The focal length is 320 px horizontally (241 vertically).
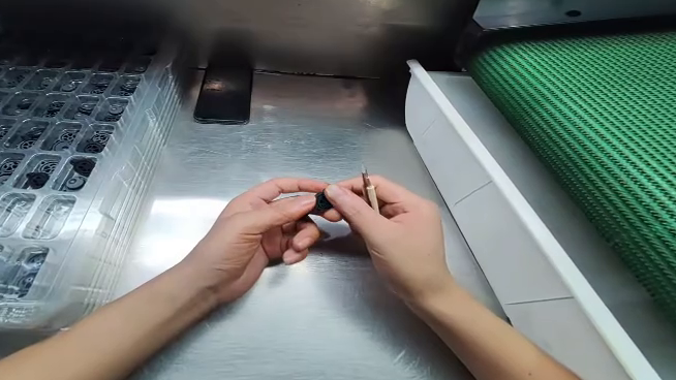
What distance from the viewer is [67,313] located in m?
0.232

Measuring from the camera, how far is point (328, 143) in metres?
0.457

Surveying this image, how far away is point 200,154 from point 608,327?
1.275 feet

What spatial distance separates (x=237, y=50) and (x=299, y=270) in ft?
1.502

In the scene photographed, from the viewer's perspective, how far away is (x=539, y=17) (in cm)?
39.8

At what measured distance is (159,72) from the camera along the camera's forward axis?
340 mm

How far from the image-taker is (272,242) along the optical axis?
319 mm

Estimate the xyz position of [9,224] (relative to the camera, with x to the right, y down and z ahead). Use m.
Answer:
(-0.284, 0.046, 0.243)

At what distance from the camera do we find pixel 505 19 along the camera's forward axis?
15.52 inches

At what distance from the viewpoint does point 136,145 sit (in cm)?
29.7

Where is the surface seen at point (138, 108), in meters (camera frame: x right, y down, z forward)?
(-0.229, -0.120, 0.320)

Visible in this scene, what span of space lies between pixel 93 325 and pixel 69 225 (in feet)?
0.320

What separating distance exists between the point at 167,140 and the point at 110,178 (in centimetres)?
13.6

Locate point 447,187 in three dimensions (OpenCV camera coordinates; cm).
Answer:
(12.5, -0.9, 43.5)

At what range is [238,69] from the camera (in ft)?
1.593

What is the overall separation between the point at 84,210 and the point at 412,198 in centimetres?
27.9

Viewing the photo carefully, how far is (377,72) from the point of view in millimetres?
564

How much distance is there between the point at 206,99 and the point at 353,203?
0.307 metres
